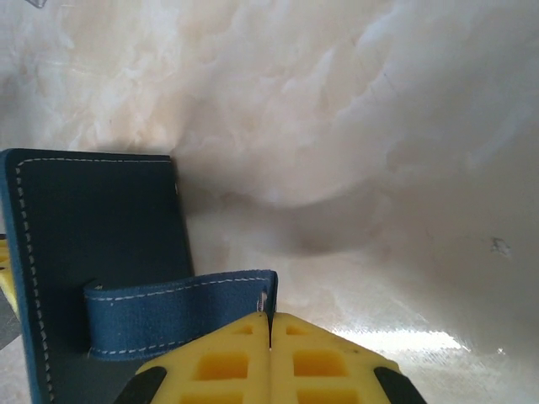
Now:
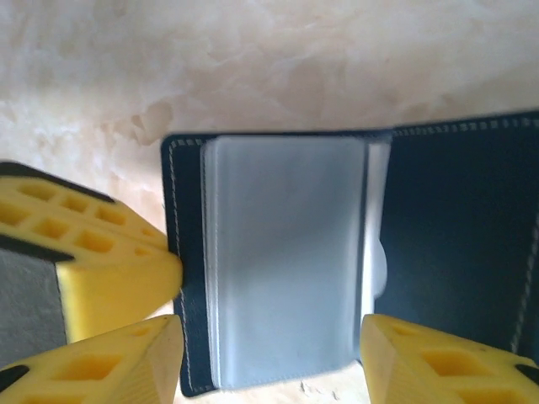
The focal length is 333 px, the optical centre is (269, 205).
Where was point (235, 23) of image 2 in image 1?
[47, 126]
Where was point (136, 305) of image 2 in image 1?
moved
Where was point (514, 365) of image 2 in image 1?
on the gripper
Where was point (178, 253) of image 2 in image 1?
moved
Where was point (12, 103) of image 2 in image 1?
out of view
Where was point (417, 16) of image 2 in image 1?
[112, 87]
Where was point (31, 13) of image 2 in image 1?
out of view
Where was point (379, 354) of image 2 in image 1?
on the gripper
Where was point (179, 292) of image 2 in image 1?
moved
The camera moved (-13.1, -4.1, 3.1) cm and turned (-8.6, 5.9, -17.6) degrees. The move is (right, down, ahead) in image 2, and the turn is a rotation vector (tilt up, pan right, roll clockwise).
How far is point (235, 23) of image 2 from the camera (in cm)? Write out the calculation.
Match in image 1: (47, 126)
Lens distortion: small
Corrected for the turn = (47, 126) rotated by (8.6, -5.9, 17.6) degrees = (25, -18)
Parallax in x = 25 - 235 = -210 px
Pixels from centre = 25 - 269 = -244 px
Depth = (focal length * move right - pixels from centre * move ahead) / parallax = (333 * (-13.1) - (-244) * 3.1) / (-210) = (-4362.3 - (-756.4)) / (-210) = -3605.9 / (-210) = 17.2 cm
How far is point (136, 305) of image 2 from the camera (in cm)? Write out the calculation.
Match in image 1: it moved, so can't triangulate
Depth ~ 10.3 cm
